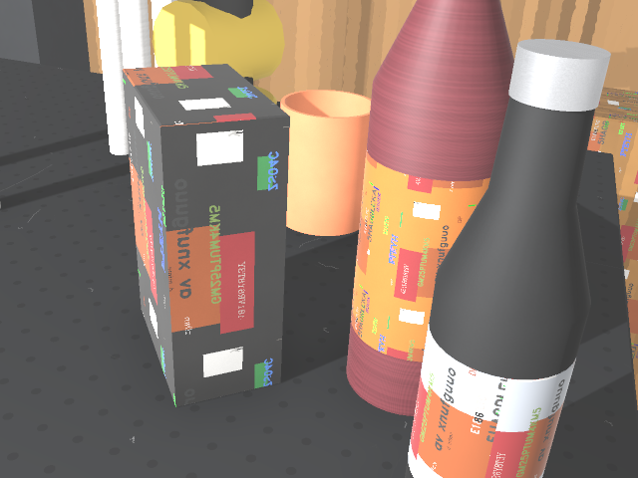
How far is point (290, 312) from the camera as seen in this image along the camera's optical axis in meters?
0.493

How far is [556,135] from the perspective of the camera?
228mm

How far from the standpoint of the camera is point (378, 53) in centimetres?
319.5

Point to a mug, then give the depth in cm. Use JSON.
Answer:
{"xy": [326, 160], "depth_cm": 56.8}

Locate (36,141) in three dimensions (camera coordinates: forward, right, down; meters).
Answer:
(0.765, -0.316, -0.109)

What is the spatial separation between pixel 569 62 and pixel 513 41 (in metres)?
3.196

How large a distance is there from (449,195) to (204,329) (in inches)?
6.01

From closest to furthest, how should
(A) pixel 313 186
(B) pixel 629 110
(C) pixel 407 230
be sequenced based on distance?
(C) pixel 407 230 → (A) pixel 313 186 → (B) pixel 629 110

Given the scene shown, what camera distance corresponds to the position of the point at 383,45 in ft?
10.429

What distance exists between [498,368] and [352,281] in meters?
0.283

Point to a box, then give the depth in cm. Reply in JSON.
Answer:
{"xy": [208, 225], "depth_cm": 35.3}

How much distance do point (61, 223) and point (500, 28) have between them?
16.57 inches

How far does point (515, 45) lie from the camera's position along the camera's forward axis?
3.190 meters

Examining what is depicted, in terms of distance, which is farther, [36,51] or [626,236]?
[36,51]

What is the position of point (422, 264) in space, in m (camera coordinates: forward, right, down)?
(0.356, 0.054, 0.013)

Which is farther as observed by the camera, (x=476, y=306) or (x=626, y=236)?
(x=626, y=236)

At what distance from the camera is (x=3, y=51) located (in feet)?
5.964

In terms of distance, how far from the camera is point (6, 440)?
1.211ft

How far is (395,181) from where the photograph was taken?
34.4 cm
